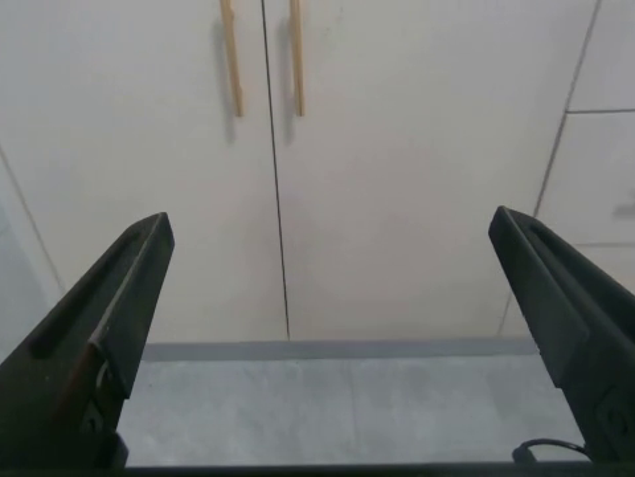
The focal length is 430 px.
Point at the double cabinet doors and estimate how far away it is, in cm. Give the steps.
Position in the image: (263, 146)
Endpoints: (11, 170), (545, 170)
Size in pixels = 545 - 11 = 534 px
Actual size ~ 78.7 cm
Distance = focal length * actual size / size in pixels = 430 * 78.7 / 534 = 63.4 cm
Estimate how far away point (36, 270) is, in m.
0.733
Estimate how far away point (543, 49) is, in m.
0.533
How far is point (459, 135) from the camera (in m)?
0.599
